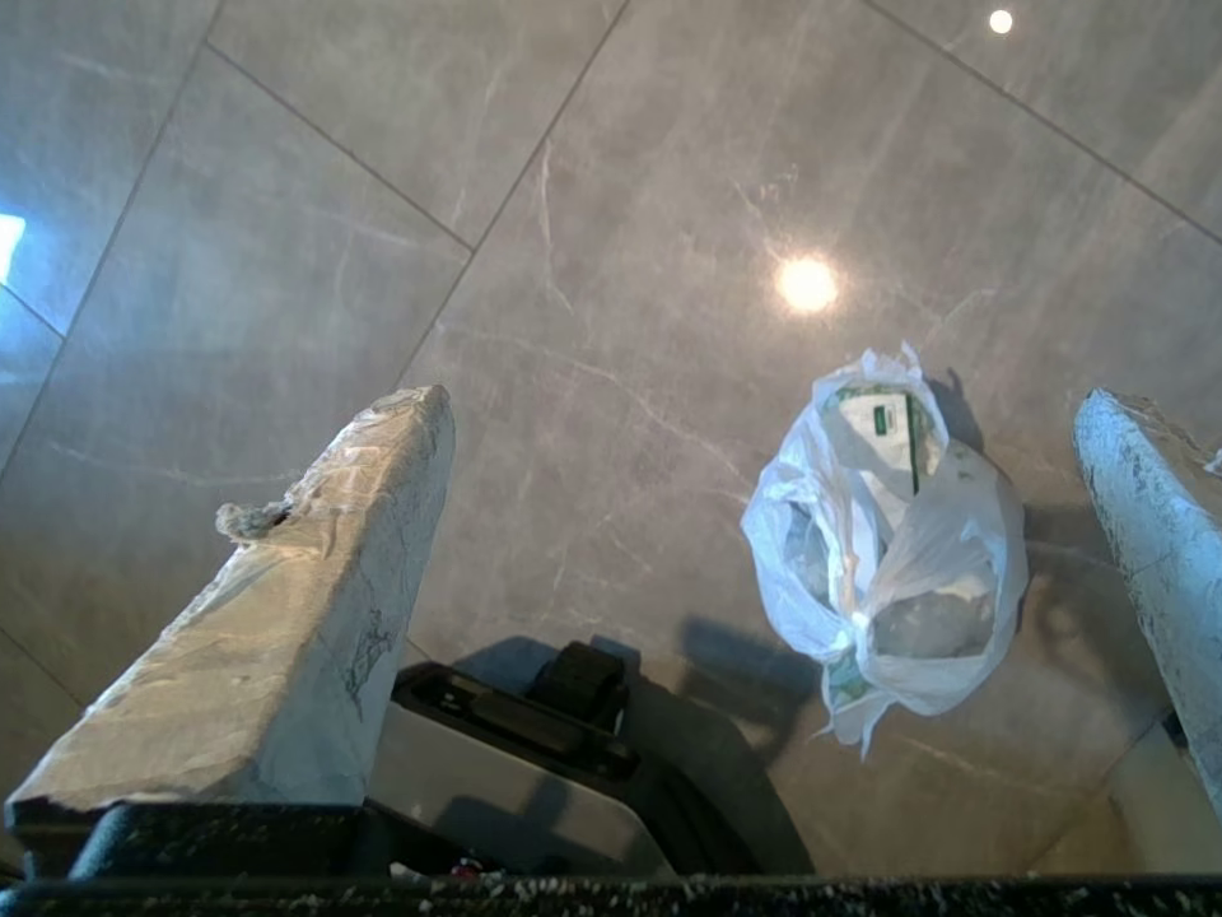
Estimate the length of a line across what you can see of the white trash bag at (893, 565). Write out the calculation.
True span ≈ 21.5 cm
Opposite edges: (805, 409), (967, 694)
Span in the image = √((967 - 805)² + (694 - 409)²) = 328 px
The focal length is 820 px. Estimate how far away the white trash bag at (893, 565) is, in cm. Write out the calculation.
Distance = focal length × true span / span in the image = 820 × 21.5 / 328 = 53.8 cm
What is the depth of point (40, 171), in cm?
103.1
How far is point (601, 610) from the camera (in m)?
0.907
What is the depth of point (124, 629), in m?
1.080
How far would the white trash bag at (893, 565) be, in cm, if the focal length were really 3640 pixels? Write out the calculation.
Distance = focal length × true span / span in the image = 3640 × 21.5 / 328 = 238.6 cm
